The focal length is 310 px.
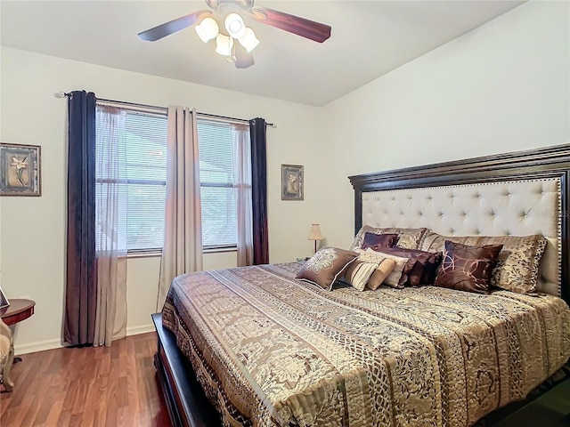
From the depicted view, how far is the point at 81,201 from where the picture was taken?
9.43 ft

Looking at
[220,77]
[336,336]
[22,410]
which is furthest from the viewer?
[220,77]

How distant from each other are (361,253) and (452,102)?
153cm

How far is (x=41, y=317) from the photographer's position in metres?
2.85

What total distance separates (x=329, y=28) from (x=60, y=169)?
8.89 feet

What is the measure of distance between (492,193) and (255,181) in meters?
2.39

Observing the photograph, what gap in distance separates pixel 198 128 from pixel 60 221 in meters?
1.66

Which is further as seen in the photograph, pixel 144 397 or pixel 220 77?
pixel 220 77

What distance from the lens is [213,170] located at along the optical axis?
3.63 meters

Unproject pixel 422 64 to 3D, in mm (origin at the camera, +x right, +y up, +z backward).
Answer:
(1293, 1402, -2895)

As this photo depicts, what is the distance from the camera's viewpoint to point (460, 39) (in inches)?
101

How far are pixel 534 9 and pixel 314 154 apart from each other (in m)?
2.61

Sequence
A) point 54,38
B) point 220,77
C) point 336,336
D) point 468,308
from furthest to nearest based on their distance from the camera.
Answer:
point 220,77, point 54,38, point 468,308, point 336,336

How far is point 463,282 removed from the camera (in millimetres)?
2021

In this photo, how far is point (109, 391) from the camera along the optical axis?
2152 mm

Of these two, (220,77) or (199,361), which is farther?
(220,77)

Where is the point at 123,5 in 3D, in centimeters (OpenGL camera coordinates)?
(-112, 144, -213)

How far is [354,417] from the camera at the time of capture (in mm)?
1001

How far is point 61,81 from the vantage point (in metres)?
2.91

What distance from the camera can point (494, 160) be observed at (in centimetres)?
232

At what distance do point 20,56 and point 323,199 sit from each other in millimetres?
3508

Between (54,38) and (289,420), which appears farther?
(54,38)

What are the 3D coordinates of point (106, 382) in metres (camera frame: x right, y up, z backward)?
(-1.32, -1.25, -2.28)
